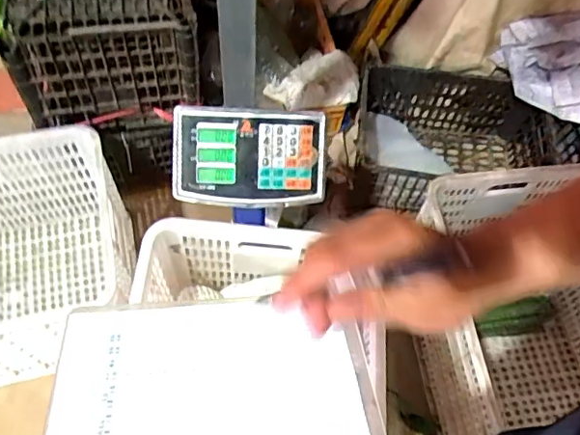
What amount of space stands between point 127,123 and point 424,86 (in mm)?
734

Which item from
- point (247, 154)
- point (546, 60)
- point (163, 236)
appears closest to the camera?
point (247, 154)

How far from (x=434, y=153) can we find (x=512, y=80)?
280 millimetres

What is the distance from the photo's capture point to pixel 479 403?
99.3 centimetres

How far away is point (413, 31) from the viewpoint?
1395 millimetres

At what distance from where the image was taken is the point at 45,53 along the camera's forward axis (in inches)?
39.52

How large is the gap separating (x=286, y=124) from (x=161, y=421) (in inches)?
21.42

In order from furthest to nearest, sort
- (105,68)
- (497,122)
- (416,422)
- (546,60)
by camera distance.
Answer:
(497,122)
(546,60)
(416,422)
(105,68)

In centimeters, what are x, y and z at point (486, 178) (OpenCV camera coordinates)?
(40.5, -7.9, 113.7)

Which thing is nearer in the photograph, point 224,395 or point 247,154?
point 224,395

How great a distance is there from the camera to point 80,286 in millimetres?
1303

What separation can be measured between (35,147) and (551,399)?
3.558 ft

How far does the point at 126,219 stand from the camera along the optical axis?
133.4 centimetres

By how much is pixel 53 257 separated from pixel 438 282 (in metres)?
1.202

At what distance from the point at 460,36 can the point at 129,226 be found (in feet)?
2.963

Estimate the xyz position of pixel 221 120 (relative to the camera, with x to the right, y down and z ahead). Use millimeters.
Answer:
(-102, -145, 825)

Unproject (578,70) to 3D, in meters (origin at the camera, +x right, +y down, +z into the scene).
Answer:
(0.682, -0.347, 1.304)

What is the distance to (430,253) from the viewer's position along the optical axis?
33.0 centimetres

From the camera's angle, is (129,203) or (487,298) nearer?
(487,298)

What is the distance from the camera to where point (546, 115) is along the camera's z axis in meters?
1.324

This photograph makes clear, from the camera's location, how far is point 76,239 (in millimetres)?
1355

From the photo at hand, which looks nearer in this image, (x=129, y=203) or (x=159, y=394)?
(x=159, y=394)

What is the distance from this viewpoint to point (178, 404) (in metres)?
0.376
